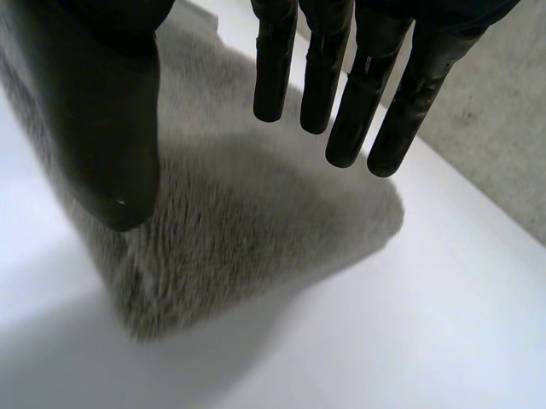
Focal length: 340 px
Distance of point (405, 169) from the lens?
46.9 centimeters
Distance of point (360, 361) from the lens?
21.2 centimeters
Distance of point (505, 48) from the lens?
50.4 centimeters
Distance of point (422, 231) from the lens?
36.8 centimeters
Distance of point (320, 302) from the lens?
23.0 centimeters
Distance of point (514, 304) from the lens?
34.9 centimeters
